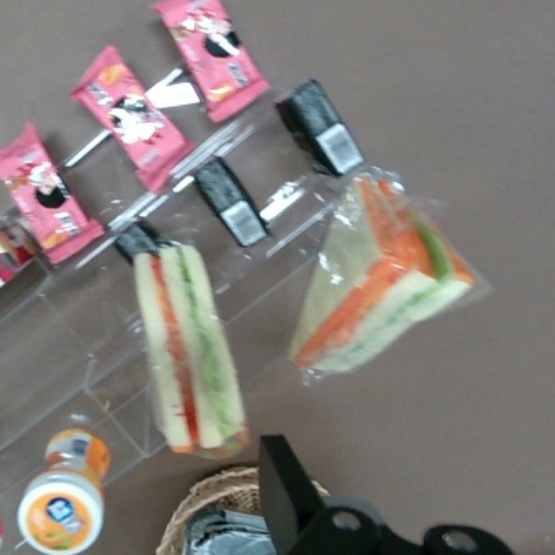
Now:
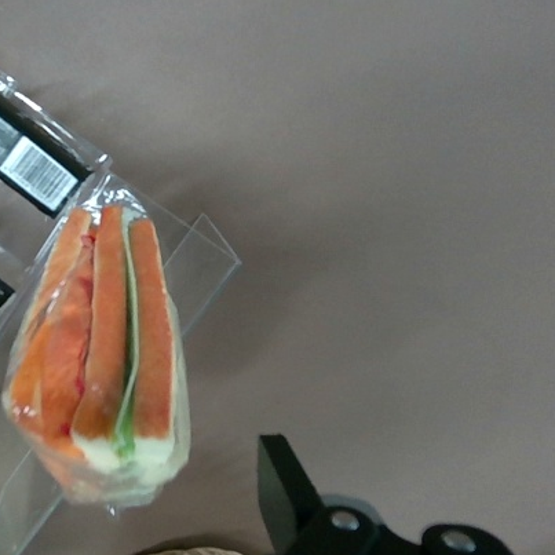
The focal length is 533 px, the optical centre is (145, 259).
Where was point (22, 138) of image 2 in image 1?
[337, 123]
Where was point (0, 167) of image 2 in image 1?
[317, 137]
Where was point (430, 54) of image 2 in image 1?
[553, 153]
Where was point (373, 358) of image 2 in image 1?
[452, 357]
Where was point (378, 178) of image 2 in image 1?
[493, 227]
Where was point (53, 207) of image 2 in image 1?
[341, 171]
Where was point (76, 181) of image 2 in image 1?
[361, 160]
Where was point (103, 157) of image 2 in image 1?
hidden
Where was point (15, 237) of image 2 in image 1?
hidden
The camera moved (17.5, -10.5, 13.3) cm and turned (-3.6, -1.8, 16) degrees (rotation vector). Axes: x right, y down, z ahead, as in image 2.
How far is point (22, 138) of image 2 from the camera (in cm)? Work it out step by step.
Match in image 1: (337, 123)
Lens distortion: small
Without the rotation = (337, 123) rotated by (3.6, 1.8, -16) degrees = (309, 33)
Parallax in x = 309 - 22 = 287 px
Pixels from centre = 309 - 145 = 164 px
Depth = (focal length * move right - pixels from centre * move ahead) / parallax = (533 * 17.5 - 164 * 13.3) / 287 = (9327.5 - 2181.2) / 287 = 7146.3 / 287 = 24.9 cm
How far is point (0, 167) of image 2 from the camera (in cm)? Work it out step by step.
Match in image 1: (317, 137)
Lens distortion: small
Without the rotation = (317, 137) rotated by (3.6, 1.8, -16) degrees = (293, 54)
Parallax in x = 293 - 0 = 293 px
Pixels from centre = 293 - 145 = 148 px
Depth = (focal length * move right - pixels from centre * move ahead) / parallax = (533 * 17.5 - 148 * 13.3) / 293 = (9327.5 - 1968.4) / 293 = 7359.1 / 293 = 25.1 cm
